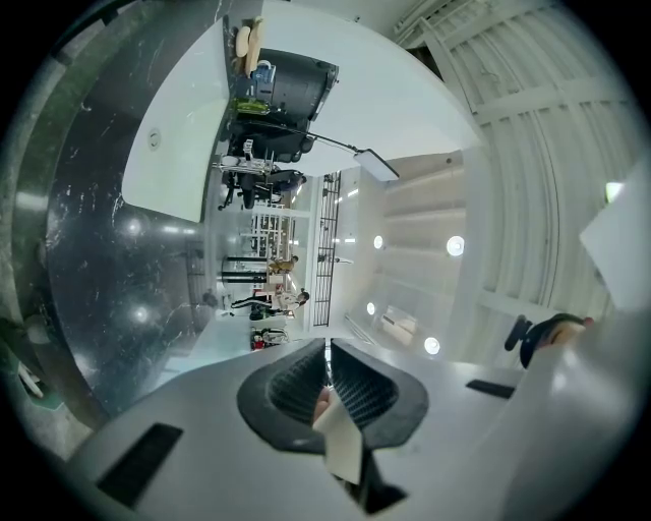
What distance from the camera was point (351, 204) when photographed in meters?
6.099

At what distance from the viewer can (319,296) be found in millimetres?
6528

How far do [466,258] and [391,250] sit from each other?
485.2cm

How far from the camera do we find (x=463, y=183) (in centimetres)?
340.5

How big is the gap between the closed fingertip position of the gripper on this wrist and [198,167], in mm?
486

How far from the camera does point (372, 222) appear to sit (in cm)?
611.6

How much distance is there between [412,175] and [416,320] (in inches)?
206.82

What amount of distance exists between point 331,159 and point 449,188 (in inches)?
151.75

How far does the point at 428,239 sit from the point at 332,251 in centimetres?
377.8

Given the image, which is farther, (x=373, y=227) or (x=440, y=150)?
(x=373, y=227)

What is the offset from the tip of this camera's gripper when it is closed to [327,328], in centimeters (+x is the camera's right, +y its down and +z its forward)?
(-5.9, 287.6, 654.9)

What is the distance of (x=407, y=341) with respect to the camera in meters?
4.848

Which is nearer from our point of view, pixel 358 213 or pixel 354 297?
pixel 358 213

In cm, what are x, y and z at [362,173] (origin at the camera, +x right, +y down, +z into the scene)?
(140.4, -368.4, 565.3)

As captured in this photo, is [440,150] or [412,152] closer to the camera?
[440,150]

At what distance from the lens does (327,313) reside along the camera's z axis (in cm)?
679.6

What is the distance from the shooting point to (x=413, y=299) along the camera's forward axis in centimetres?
491.7

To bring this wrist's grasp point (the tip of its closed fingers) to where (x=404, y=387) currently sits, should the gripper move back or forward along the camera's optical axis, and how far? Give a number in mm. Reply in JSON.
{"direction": "back", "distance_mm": 59}

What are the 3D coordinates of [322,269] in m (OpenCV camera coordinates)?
(-0.222, 0.235, 6.551)

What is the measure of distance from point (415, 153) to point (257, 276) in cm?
380.6

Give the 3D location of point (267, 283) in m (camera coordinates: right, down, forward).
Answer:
(-1.066, 0.344, 2.560)

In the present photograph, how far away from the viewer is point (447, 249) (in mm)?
3854

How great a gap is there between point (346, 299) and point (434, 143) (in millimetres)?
6436

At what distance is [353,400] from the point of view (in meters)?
0.075

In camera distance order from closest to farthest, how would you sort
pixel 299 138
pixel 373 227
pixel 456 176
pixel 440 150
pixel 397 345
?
1. pixel 299 138
2. pixel 440 150
3. pixel 456 176
4. pixel 397 345
5. pixel 373 227

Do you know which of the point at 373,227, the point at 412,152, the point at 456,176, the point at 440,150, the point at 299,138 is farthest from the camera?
the point at 373,227

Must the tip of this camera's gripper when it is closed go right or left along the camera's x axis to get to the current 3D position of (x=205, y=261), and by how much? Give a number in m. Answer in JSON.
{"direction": "left", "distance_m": 0.404}
